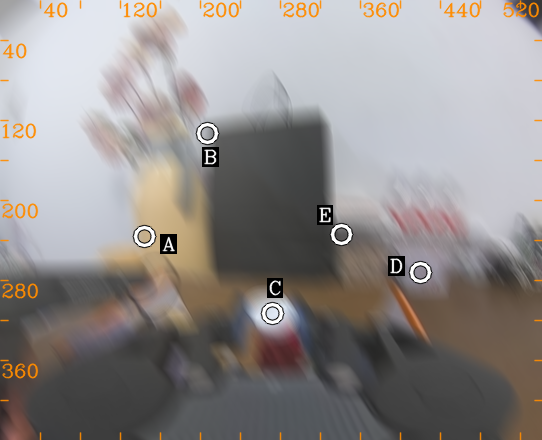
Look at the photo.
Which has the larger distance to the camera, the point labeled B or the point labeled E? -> The point labeled B is further away.
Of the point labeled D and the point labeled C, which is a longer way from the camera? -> That would be the point labeled D.
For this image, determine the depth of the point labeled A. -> About 0.410 metres from the camera.
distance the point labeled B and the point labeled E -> Roughly 0.423 metres in a straight line.
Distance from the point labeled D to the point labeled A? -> Roughly 0.514 metres in a straight line.
